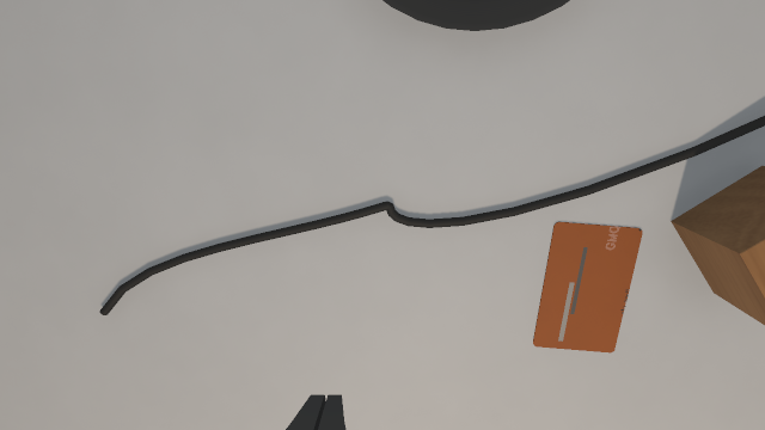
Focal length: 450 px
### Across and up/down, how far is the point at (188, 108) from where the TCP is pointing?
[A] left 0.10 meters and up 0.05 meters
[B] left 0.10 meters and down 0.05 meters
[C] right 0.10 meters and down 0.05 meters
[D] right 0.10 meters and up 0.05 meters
A

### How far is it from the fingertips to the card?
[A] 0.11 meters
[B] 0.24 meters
B

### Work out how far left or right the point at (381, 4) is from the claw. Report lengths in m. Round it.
right 0.01 meters

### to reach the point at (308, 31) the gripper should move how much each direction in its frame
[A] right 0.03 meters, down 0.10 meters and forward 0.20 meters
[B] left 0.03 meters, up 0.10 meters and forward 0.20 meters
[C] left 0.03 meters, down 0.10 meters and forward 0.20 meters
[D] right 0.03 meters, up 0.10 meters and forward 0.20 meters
B

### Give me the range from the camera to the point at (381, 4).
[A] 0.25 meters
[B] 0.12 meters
A

